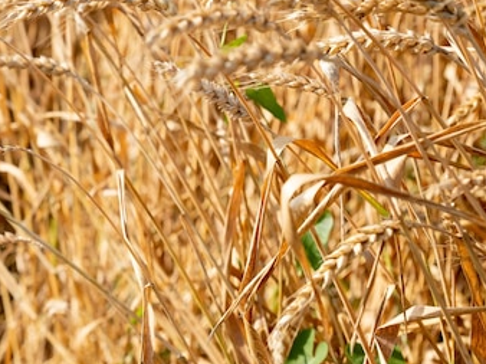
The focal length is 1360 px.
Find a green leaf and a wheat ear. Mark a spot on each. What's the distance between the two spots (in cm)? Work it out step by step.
Green leaf: pixel (322, 238), depth ≈ 84.5 cm
Wheat ear: pixel (322, 282), depth ≈ 68.5 cm
Difference in the image plane ≈ 2.6 cm
Depth difference = 84.5 − 68.5 = 16.0 cm
Straight-line distance = √(difference in the image plane² + depth difference²) = √(2.6² + 16.0²) = 16.2 cm
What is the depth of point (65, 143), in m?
1.10
